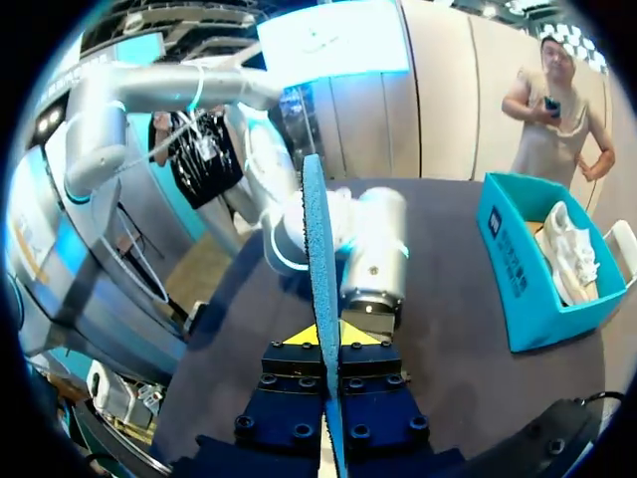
Checking the insole at pixel 317,239 against the spot at pixel 204,305, the farther from the camera turns out to be the spot at pixel 204,305.
The picture puts the spot at pixel 203,365 at a depth of 313 millimetres.
The range from the camera to the spot at pixel 253,261 is 514 millimetres.
The estimated depth of the spot at pixel 181,306 from the camera is 1452 millimetres.
Between the spot at pixel 301,231 and the spot at pixel 389,126, the object deeper in the scene is the spot at pixel 389,126.
From the insole at pixel 317,239 to the spot at pixel 389,126 it is 1764 millimetres.
The spot at pixel 360,125 sits 1608 millimetres from the camera.
